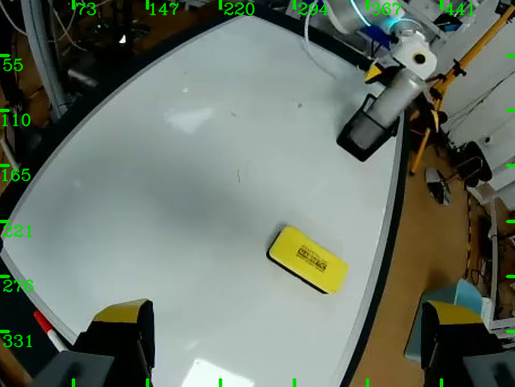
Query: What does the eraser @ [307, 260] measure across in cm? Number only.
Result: 5.3
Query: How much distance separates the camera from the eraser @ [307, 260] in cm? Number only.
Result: 31.5
